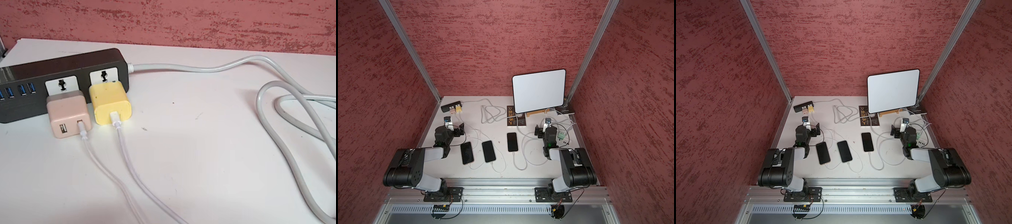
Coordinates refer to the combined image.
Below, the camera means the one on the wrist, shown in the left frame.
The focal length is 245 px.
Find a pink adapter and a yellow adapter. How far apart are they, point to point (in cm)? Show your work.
Pink adapter: at (67, 115), depth ≈ 26.6 cm
Yellow adapter: at (112, 104), depth ≈ 28.3 cm
Difference in the image plane ≈ 4.6 cm
Depth difference = 28.3 - 26.6 = 1.7 cm
Distance = sqrt(difference in the image plane^2 + depth difference^2) = sqrt(4.6^2 + 1.7^2) = 4.9 cm
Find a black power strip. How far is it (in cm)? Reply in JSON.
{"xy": [56, 83], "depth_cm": 28.2}
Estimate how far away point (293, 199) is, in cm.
24.2
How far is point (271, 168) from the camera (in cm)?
26.7
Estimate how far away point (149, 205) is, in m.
0.230
